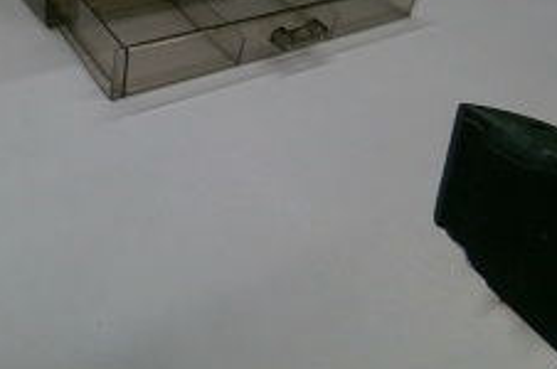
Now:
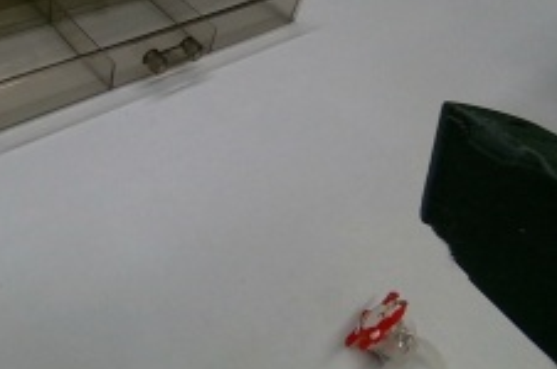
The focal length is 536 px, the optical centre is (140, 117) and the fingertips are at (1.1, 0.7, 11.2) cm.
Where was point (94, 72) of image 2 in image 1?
[221, 49]
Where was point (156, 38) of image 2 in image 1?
[284, 16]
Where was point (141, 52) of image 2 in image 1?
[269, 30]
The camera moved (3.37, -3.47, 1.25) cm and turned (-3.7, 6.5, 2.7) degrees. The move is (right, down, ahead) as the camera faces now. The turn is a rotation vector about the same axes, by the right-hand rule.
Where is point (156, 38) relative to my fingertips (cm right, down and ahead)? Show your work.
In image 1: (284, 16)
Lens distortion: small
Corrected for the turn = (284, 16) rotated by (3.7, -6.5, -2.7) degrees = (216, -23)
Parallax in y = -23 - 38 = -61 px
Pixels from centre = -23 - 117 = -140 px
Depth = (focal length · move down - pixels from centre · move ahead) / parallax = (536 · (-3.47) - (-140) · 1.25) / (-61) = (-1859.92 - (-175)) / (-61) = -1684.92 / (-61) = 27.6 cm
Right of the camera = (x - centre x) · depth / focal length = (156 - 140) · 27.6 / 536 = 0.8 cm
Down from the camera = (y - centre y) · depth / focal length = (38 - 117) · 27.6 / 536 = -4.1 cm
From the fingertips = (right, down, depth) - fingertips = (0.8, -4.1, 27.6) - (1.1, 0.7, 11.2) = (-0.3, -4.8, 16.4) cm
Between the fingers? no
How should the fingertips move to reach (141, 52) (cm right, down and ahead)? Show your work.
In image 1: (269, 30)
Lens distortion: small
Corrected for the turn = (269, 30) rotated by (3.7, -6.5, -2.7) degrees = (202, -8)
Parallax in x = 202 - 141 = 61 px
Pixels from centre = 202 - 140 = 62 px
Depth = (focal length · move right - pixels from centre · move ahead) / parallax = (536 · 3.37 - 62 · 1.25) / 61 = (1806.32 - 77.5) / 61 = 1728.82 / 61 = 28.3 cm
Right of the camera = (x - centre x) · depth / focal length = (141 - 140) · 28.3 / 536 = 0.1 cm
Down from the camera = (y - centre y) · depth / focal length = (52 - 117) · 28.3 / 536 = -3.4 cm
From the fingertips = (right, down, depth) - fingertips = (0.1, -3.4, 28.3) - (1.1, 0.7, 11.2) = (-1.0, -4.1, 17.1) cm
Between the fingers? no
